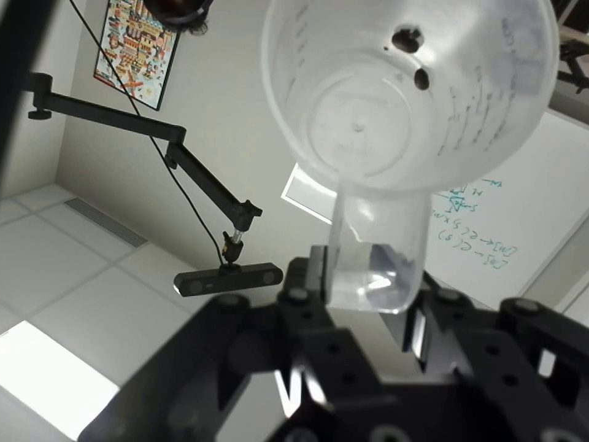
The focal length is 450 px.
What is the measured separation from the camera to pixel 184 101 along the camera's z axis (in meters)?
2.467

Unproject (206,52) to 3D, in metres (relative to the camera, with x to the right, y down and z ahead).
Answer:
(-0.461, -0.880, 2.325)

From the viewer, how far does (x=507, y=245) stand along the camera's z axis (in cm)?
225.3

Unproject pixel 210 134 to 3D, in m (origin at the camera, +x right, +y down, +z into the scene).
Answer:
(-0.471, -0.484, 2.498)

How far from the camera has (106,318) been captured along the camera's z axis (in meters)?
2.418

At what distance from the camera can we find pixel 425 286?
14.3 cm

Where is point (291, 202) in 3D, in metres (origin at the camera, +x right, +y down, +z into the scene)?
(-0.018, -0.101, 2.514)

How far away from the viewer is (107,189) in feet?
9.697

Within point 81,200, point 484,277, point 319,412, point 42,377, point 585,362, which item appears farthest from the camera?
point 81,200

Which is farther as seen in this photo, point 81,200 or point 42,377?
point 81,200

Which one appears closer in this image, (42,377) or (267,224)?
(42,377)

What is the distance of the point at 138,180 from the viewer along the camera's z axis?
2.840 m

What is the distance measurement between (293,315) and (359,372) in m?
0.029

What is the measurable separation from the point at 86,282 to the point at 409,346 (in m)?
2.711

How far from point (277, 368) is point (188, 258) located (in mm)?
2952

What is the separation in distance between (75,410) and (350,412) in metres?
2.337

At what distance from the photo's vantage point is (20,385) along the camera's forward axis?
1.990m

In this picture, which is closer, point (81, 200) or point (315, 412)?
point (315, 412)

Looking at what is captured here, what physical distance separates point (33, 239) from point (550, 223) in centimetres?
277.1

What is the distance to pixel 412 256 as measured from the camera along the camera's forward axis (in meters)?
0.138

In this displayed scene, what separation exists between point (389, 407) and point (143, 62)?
2.623 meters

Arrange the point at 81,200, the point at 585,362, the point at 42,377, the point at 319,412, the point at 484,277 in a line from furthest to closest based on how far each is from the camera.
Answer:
the point at 81,200
the point at 484,277
the point at 42,377
the point at 585,362
the point at 319,412

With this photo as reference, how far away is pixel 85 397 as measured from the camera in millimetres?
2066
